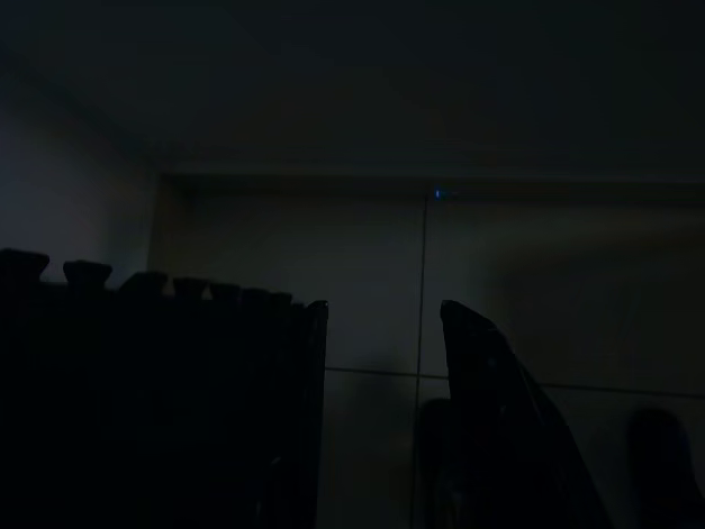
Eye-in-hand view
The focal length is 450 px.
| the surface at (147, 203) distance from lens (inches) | 26 |
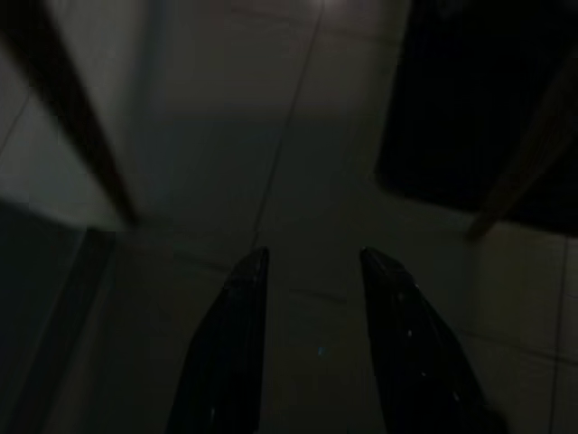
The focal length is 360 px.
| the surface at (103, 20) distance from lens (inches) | 34 |
